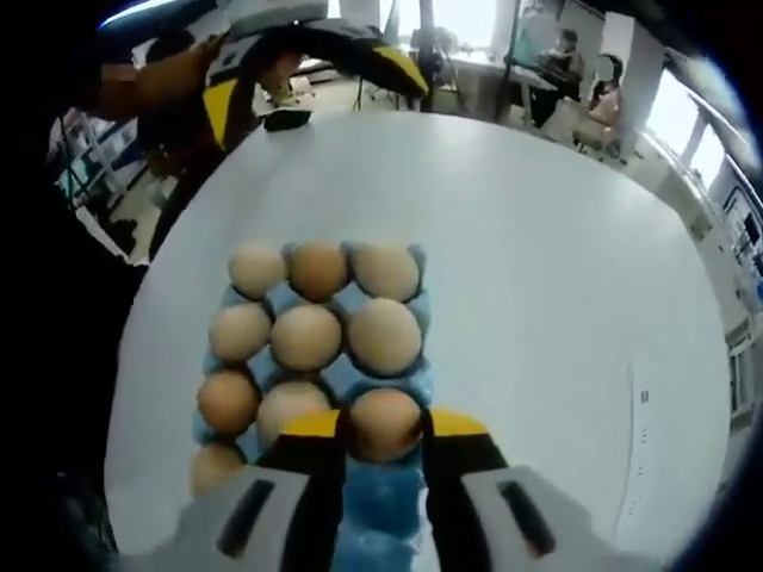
What distance separates the tan egg at <383, 333> from the camera? 12.7 centimeters
Can you estimate how wide the tan egg at <383, 333> actually is? 3.8 centimeters
What's the as-the-crow-flies distance from the egg tray at <346, 380> to the brown egg at <227, 398>? 6.7 centimeters
Quick one: depth of the brown egg at <227, 398>? 10.6 centimeters
